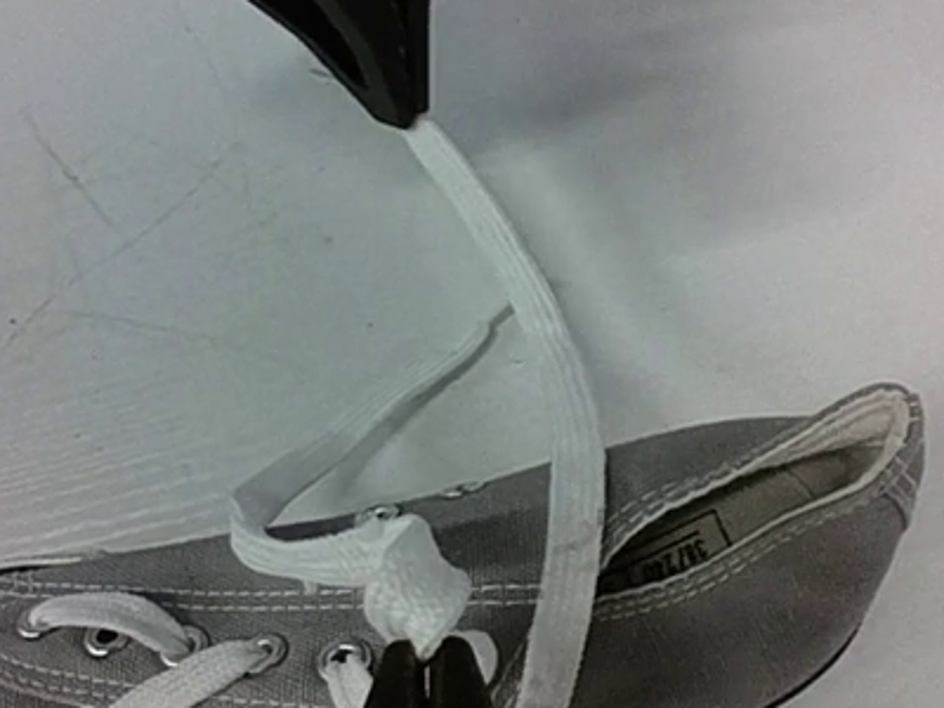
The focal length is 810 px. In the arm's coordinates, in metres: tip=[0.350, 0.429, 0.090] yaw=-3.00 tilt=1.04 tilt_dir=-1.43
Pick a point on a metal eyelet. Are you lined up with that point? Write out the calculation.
Metal eyelet: at (272, 645)
Where the gripper would land if lowered straight down: (444, 694)
Offset right in the image ≈ -0.031 m
Offset up in the image ≈ 0.006 m
Image right, in the arm's axes = (cos(yaw), sin(yaw)) = (cos(-3.00), sin(-3.00)) = (-0.990, -0.141)
Image up, in the arm's axes = (-sin(yaw), cos(yaw)) = (0.141, -0.990)
Move = offset right * image right + offset up * image up = -0.031 * (-0.990, -0.141) + 0.006 * (0.141, -0.990) = (0.032, -0.002) m
Target = tip + move = (0.350, 0.429) + (0.032, -0.002) = (0.382, 0.427) m
Length of the move = sqrt(0.032^2 + (-0.002)^2) = 0.032 m
Lined up (within 0.02 m)? 0.032 >= 0.02, so no
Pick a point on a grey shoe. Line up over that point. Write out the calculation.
Grey shoe: at (739, 584)
Where the gripper would land if lowered straight down: (444, 694)
Offset right in the image ≈ 0.056 m
Offset up in the image ≈ 0.015 m
Image right, in the arm's axes = (cos(yaw), sin(yaw)) = (cos(-3.00), sin(-3.00)) = (-0.990, -0.141)
Image up, in the arm's axes = (-sin(yaw), cos(yaw)) = (0.141, -0.990)
Move = offset right * image right + offset up * image up = 0.056 * (-0.990, -0.141) + 0.015 * (0.141, -0.990) = (-0.053, -0.023) m
Target = tip + move = (0.350, 0.429) + (-0.053, -0.023) = (0.297, 0.406) m
Length of the move = sqrt((-0.053)^2 + (-0.023)^2) = 0.058 m
Lined up before moving (within 0.02 m)? 0.058 >= 0.02, so no
